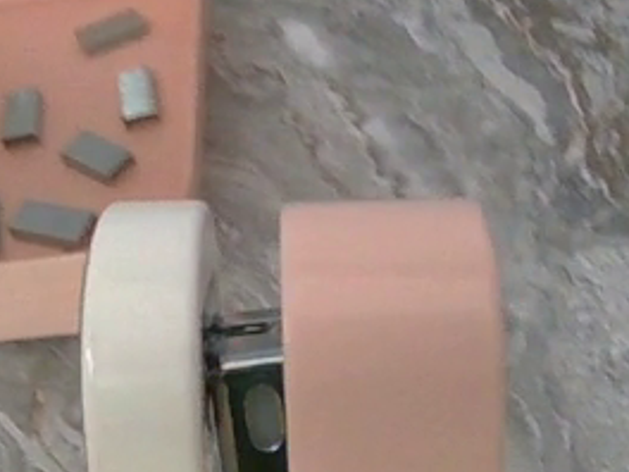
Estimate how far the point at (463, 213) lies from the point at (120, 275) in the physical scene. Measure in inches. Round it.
about 1 in
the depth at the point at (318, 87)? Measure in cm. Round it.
about 34 cm
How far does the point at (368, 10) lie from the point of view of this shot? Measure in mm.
about 363 mm
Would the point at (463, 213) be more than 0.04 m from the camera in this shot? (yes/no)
yes
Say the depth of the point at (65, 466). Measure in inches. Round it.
about 10 in
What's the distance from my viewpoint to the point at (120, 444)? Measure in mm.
about 62 mm
